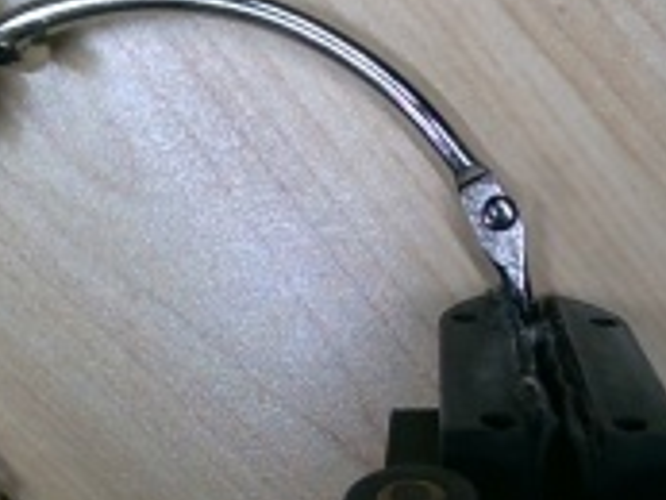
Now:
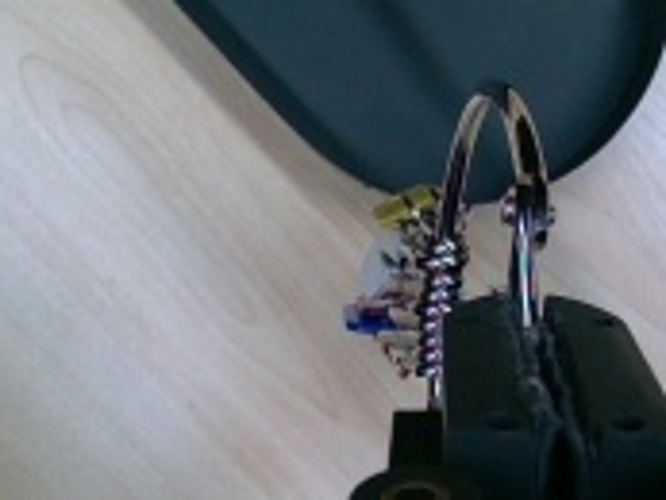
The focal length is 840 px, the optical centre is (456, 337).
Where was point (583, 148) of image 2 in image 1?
out of view
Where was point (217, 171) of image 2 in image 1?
out of view
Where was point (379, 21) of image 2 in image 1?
out of view
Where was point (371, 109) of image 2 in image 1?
out of view
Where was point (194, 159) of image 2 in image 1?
out of view
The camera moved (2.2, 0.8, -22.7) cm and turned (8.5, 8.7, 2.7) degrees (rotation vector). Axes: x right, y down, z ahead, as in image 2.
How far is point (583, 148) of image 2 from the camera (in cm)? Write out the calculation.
Same point in image 1: out of view, so can't triangulate
Depth by eye ≈ 32.7 cm
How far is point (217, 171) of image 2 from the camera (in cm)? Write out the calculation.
Same point in image 1: out of view, so can't triangulate
Depth by eye ≈ 31.8 cm
